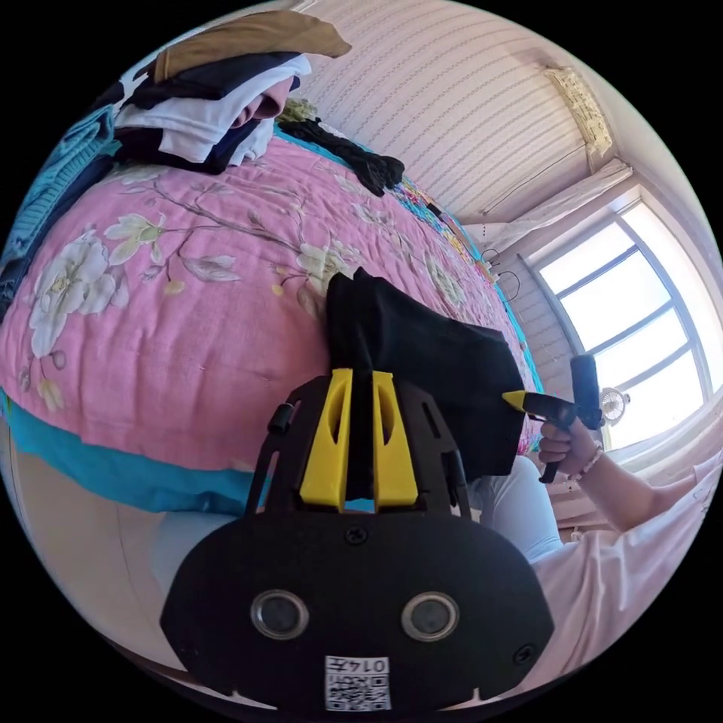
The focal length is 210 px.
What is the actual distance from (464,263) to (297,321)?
106.4cm

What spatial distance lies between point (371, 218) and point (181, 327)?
0.53 meters

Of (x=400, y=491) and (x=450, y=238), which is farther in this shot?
(x=450, y=238)

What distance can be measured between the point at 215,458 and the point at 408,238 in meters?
0.71

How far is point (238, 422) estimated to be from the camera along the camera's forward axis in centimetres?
16.3

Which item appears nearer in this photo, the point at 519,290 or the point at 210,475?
the point at 210,475

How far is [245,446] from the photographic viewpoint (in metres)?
0.16

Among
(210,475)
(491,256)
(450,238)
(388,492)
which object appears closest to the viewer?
(388,492)

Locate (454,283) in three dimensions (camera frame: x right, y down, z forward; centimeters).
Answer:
(31.7, -29.8, 66.7)

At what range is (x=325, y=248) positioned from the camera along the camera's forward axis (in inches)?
11.32

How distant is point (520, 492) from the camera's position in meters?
0.45

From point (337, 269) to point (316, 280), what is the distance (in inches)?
1.85

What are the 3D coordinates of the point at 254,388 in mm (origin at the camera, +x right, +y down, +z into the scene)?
(-100, 18, 179)

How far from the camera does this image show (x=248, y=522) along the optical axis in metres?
0.05

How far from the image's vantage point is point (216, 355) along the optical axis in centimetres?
16.3

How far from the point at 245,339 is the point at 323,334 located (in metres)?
0.09

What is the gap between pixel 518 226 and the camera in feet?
5.40

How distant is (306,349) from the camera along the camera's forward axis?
223mm

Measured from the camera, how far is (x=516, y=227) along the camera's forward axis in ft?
5.46

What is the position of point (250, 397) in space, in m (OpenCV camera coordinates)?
(-0.102, 0.025, 0.175)

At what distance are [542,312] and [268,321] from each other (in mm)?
2443

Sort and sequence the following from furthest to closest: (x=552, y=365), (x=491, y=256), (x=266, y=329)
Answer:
(x=491, y=256), (x=552, y=365), (x=266, y=329)
